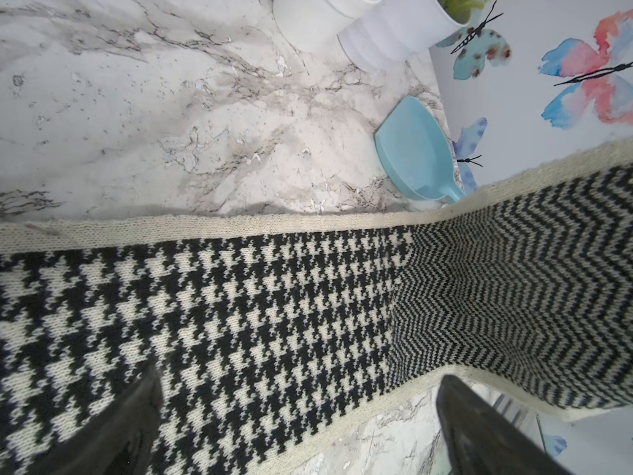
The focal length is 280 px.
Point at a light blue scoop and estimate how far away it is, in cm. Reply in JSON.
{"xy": [414, 152], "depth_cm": 41.4}
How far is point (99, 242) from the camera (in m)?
0.18
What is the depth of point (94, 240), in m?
0.18
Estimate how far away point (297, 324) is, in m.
0.26
